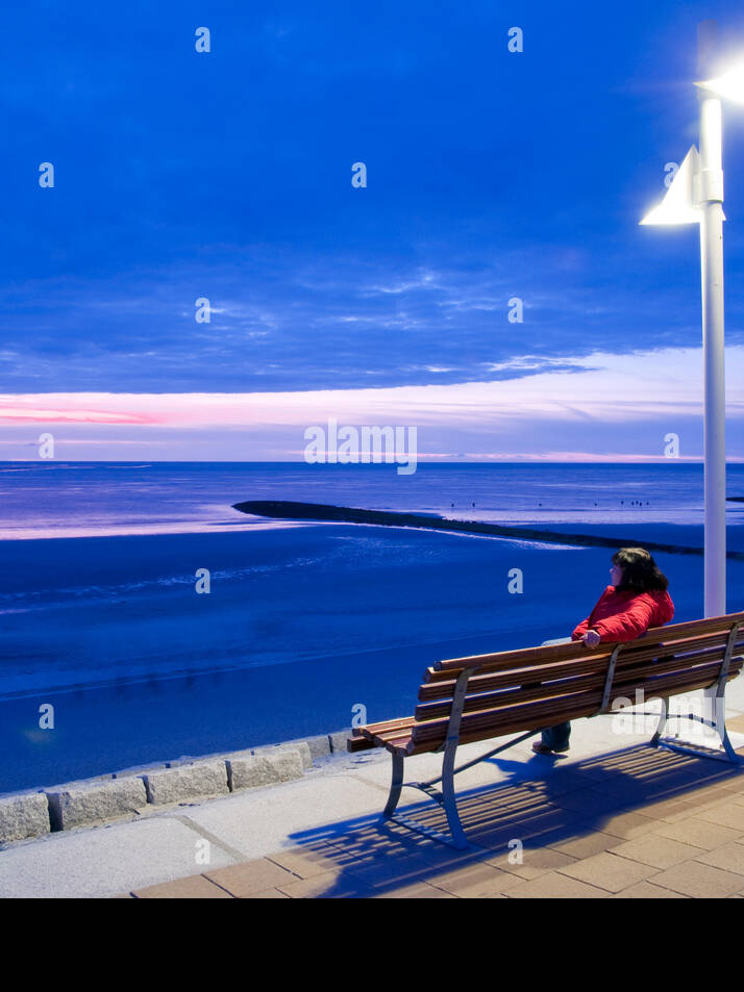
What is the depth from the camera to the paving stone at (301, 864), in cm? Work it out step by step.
Edge pixels: (266, 858), (338, 866)
True size across the view ≈ 35.1 cm
Apparent size = √((338 − 266)² + (866 − 858)²) = 72 px
Focal length ≈ 890 px
Depth = focal length × true size ÷ apparent size = 890 × 35.1 ÷ 72 = 433.9 cm
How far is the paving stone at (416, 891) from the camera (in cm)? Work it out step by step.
Edge pixels: (376, 896), (457, 896)
True size across the view ≈ 36.1 cm
Apparent size = 457 − 376 = 81 px
Depth = focal length × true size ÷ apparent size = 890 × 36.1 ÷ 81 = 396.7 cm
